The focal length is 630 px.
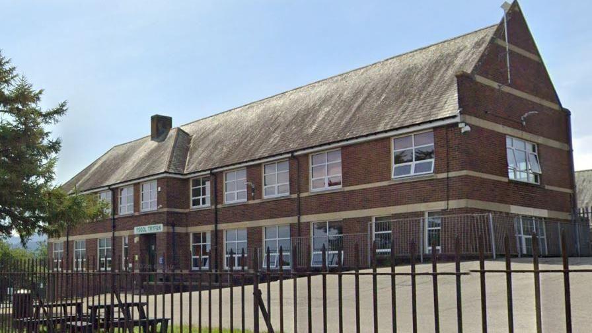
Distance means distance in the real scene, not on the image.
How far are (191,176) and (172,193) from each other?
4.24 feet

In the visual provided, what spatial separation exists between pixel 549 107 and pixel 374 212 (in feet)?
31.0

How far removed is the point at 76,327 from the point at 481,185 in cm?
1583

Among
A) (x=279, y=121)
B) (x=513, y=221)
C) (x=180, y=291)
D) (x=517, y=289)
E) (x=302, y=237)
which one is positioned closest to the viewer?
(x=180, y=291)

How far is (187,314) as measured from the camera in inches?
613

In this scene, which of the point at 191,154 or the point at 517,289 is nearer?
the point at 517,289

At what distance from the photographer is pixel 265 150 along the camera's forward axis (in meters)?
28.0

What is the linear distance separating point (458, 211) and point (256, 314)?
15.5 meters

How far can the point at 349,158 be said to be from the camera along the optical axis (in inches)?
950

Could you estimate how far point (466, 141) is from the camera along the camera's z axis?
69.5ft

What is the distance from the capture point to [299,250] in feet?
82.5

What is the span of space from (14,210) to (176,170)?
37.6ft

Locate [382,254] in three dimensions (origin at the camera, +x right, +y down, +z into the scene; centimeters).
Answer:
(307, 311, 2238)

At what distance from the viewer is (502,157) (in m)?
23.0

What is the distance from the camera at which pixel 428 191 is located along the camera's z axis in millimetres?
21547

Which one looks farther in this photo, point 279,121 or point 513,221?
point 279,121

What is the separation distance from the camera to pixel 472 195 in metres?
21.1

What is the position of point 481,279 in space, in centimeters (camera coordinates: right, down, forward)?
(133, 81, 450)

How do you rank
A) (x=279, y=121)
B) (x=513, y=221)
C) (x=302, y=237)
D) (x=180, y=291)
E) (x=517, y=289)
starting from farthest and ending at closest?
(x=279, y=121) > (x=302, y=237) > (x=513, y=221) > (x=517, y=289) > (x=180, y=291)

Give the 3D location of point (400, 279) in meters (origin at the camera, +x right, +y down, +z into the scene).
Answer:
(2.63, 2.85, 15.89)

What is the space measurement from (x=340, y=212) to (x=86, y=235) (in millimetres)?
19940

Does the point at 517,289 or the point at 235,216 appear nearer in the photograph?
the point at 517,289

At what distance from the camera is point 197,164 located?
32.0m
